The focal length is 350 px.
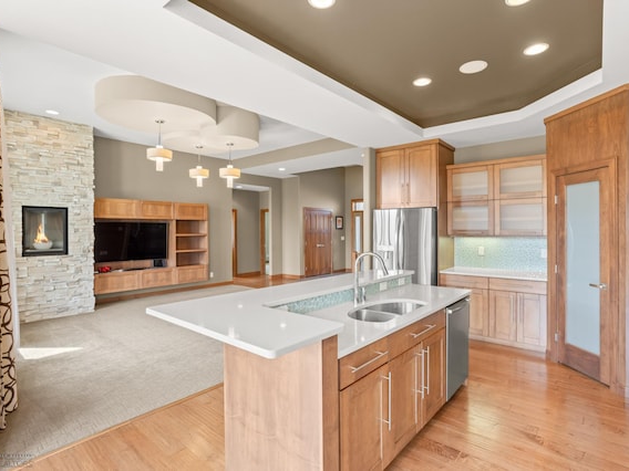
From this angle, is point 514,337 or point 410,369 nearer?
point 410,369

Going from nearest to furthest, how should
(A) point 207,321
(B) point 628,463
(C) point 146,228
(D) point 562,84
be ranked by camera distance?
(A) point 207,321
(B) point 628,463
(D) point 562,84
(C) point 146,228

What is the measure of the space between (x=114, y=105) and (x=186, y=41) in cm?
265

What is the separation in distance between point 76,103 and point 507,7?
536 centimetres

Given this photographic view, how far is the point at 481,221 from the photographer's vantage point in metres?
4.69

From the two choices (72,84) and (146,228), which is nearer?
(72,84)

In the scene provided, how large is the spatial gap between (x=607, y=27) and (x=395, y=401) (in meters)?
2.54

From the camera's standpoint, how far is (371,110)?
3.62 metres

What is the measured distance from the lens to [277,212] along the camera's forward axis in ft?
32.7

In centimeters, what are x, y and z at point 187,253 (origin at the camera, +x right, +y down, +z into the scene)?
(-287, 41, 797)

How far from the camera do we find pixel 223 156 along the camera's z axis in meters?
8.22

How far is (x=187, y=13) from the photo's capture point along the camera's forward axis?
2.01m

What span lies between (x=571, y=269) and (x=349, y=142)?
3.03 metres

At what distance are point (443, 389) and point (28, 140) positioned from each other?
21.4 feet

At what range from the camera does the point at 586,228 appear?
3265 mm

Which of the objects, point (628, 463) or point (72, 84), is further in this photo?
point (72, 84)

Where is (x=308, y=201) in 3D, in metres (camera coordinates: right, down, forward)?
(-0.16, -0.93, 9.63)

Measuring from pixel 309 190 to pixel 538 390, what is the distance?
7439 mm

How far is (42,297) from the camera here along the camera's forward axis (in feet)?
18.1

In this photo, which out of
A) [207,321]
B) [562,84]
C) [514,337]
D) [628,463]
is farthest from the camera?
[514,337]

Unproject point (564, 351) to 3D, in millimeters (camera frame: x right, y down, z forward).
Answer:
(2578, 1193, 3529)

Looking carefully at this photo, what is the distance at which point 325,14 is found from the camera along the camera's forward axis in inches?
92.2

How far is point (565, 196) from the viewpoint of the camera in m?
3.51
